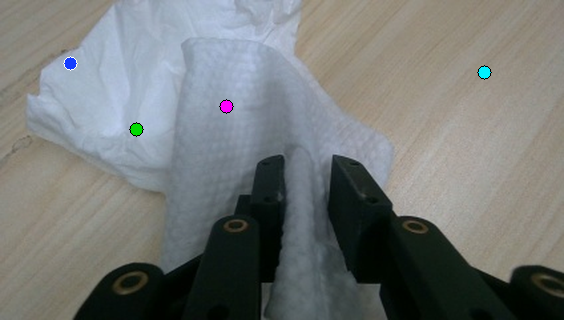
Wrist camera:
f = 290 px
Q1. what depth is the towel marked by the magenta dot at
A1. The camera is 10.0cm from the towel marked by the magenta dot.

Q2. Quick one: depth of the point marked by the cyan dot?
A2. Estimated at 13.3cm.

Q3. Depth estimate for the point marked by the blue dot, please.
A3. It's 9.8cm away.

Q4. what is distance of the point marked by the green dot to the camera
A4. I'd say 10.2cm.

